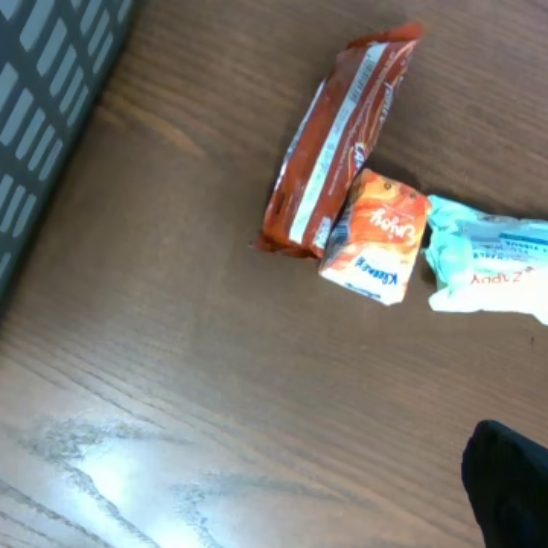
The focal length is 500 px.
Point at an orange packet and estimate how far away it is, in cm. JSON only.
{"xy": [378, 233], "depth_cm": 30.5}
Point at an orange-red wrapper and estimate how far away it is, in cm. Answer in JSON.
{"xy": [334, 142], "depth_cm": 31.1}
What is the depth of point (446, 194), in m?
0.345
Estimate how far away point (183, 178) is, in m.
0.342
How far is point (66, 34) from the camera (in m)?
0.233
